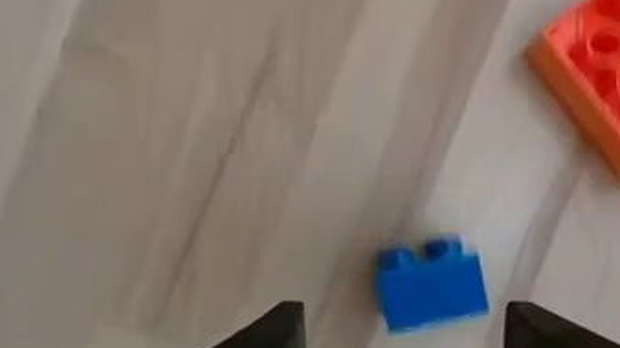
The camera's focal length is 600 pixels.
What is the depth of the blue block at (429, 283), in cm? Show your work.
True span ~ 3.2 cm
Endpoints: (379, 294), (481, 272)
Span in pixels = sqrt((481 - 379)**2 + (294 - 272)**2) = 104 px
Depth = focal length * true span / span in pixels = 600 * 3.2 / 104 = 18.5 cm
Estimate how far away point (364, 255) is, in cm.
21.3
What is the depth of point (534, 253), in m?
0.21
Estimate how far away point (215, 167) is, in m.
0.21
